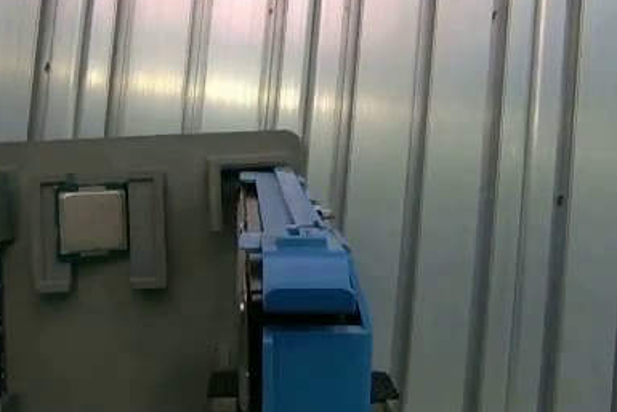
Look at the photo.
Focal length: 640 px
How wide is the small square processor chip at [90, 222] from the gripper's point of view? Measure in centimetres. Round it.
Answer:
3 centimetres
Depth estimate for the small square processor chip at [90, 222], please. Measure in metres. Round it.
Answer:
0.31 metres
